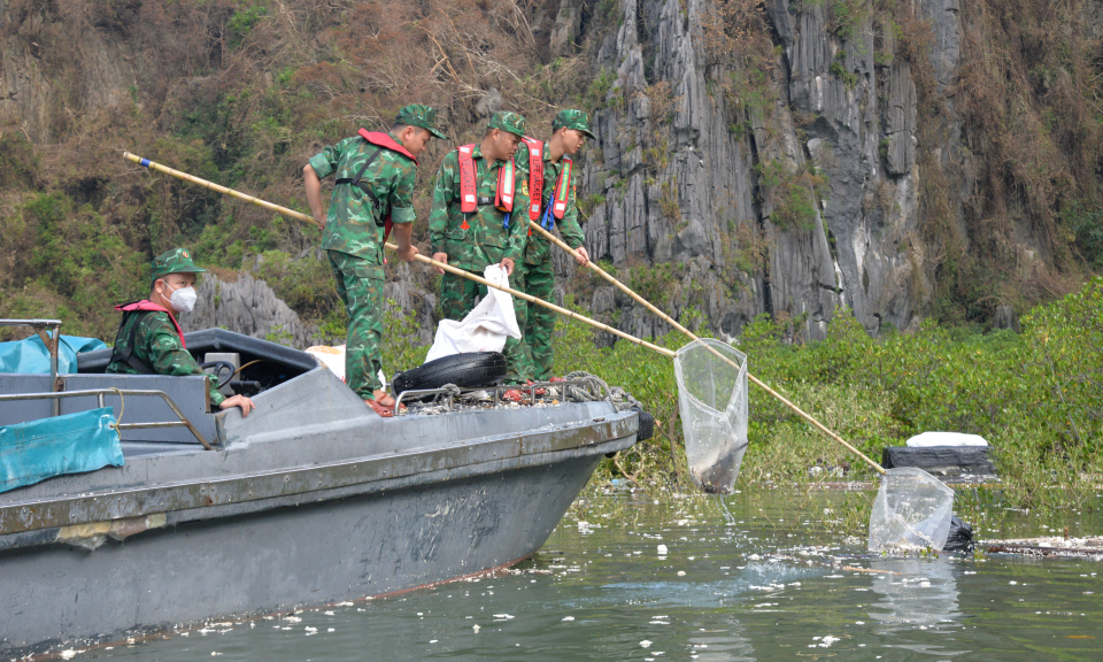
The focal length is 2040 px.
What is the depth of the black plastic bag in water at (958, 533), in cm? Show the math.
Edges: (955, 515), (955, 552)
Real size: about 22.3 cm
Size in pixels = 552 - 515 = 37 px
Distance = focal length * real size / size in pixels = 2040 * 22.3 / 37 = 1229.5 cm
